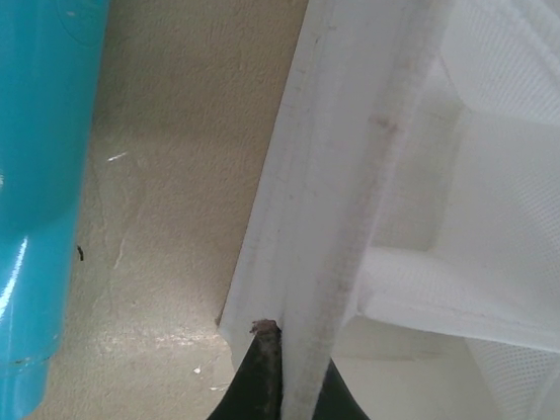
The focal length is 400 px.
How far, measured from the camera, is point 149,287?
14.4 centimetres

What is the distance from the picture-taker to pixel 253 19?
127mm

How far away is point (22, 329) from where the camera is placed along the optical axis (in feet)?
0.351

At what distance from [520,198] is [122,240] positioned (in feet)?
0.539

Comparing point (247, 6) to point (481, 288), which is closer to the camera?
point (247, 6)

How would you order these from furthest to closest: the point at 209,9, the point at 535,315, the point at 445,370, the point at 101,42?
the point at 445,370
the point at 535,315
the point at 209,9
the point at 101,42

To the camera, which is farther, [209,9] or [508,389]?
[508,389]

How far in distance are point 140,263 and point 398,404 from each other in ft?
0.454

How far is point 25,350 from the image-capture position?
110 millimetres

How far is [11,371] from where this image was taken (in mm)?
109

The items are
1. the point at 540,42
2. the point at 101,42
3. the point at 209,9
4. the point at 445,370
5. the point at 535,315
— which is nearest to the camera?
the point at 101,42

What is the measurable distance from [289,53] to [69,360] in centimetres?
13.5

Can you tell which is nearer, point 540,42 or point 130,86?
point 130,86

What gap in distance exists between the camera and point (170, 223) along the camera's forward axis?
139mm

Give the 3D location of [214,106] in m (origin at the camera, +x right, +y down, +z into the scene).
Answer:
(-0.022, -0.035, 0.132)

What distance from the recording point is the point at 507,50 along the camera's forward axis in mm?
149

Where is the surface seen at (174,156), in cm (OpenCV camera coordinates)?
(-3.6, -1.8, 13.3)

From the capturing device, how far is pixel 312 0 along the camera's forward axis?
0.130 meters

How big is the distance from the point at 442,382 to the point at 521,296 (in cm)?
5.8

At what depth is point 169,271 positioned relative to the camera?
0.144 metres

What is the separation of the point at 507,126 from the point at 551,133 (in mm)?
18

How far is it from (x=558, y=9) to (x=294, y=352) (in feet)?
0.554

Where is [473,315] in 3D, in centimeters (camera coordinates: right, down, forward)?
(8.3, 4.5, 17.0)
